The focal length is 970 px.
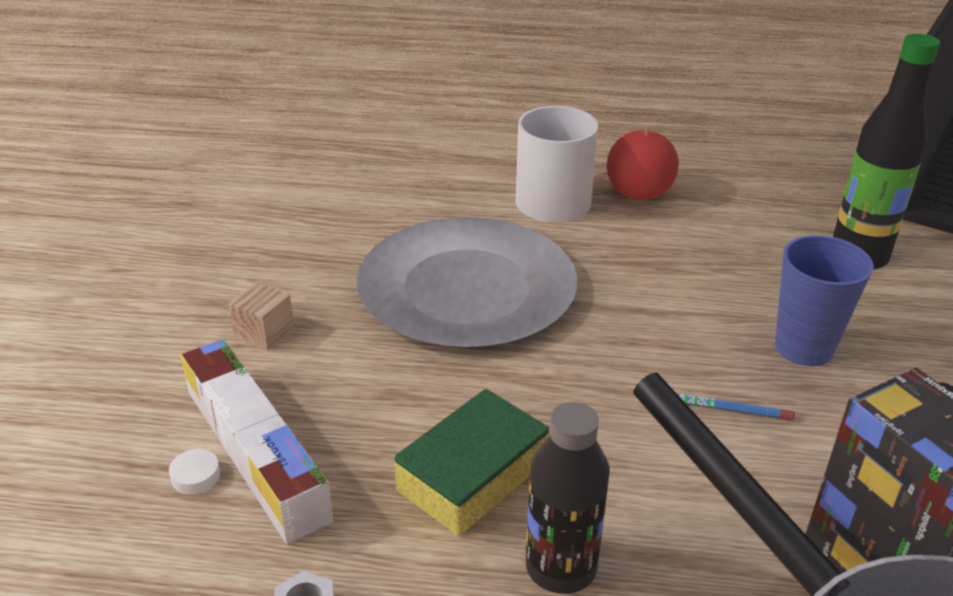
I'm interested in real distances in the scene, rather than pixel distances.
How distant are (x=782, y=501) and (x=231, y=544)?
41.4 centimetres

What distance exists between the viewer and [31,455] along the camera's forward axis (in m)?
0.775

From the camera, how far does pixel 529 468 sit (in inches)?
29.62

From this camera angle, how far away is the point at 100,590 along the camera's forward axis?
674 millimetres

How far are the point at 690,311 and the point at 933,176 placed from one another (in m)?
0.396

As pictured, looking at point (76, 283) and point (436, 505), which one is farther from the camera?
point (76, 283)

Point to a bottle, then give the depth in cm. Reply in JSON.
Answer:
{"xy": [889, 156], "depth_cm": 91.2}

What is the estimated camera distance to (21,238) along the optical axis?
1.024 m

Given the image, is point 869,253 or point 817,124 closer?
point 869,253

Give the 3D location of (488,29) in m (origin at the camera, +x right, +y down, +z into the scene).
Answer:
(0.019, -0.412, 1.493)

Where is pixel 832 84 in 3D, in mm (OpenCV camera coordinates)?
(490, -294, 1341)

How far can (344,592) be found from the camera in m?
0.673

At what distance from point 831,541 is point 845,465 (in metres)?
0.069

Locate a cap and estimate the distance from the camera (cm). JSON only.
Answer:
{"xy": [194, 471], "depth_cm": 74.6}

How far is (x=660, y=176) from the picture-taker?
1.050 m

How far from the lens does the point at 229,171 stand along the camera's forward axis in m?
1.139

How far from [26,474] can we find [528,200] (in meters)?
0.558

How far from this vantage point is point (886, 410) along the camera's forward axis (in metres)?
0.607

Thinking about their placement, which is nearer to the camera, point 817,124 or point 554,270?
point 554,270
